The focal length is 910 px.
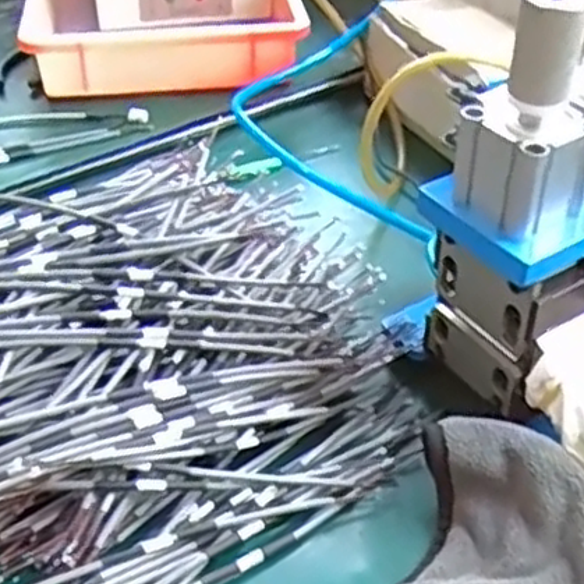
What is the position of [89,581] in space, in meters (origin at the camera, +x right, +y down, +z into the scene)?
(-0.096, 0.138, 0.445)

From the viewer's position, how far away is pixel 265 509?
48.5 centimetres

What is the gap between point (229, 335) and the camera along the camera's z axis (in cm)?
52.8

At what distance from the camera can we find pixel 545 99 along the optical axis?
1.350ft

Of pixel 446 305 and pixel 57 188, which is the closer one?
pixel 446 305

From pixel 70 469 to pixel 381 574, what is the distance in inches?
6.55

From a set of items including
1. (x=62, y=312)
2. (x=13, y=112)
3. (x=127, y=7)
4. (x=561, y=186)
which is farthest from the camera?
(x=127, y=7)

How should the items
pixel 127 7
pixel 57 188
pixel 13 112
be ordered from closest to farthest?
pixel 57 188
pixel 13 112
pixel 127 7

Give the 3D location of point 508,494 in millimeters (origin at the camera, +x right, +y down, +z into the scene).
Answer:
(111, 103, 467)

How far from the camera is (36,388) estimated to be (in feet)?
1.643

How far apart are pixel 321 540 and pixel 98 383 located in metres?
0.146

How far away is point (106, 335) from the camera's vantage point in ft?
1.656

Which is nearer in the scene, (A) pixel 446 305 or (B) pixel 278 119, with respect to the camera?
(A) pixel 446 305

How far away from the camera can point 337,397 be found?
539mm

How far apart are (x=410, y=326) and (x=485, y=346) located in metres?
0.079

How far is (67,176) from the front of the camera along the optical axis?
0.714 m

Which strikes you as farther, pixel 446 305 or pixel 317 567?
pixel 446 305

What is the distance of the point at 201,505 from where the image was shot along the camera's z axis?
492 mm

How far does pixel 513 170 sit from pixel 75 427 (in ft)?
0.842

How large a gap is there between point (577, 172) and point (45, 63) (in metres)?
0.496

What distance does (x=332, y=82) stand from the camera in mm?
826

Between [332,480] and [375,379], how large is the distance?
0.260ft

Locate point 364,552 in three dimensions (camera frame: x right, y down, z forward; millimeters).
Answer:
(38, 136, 481)
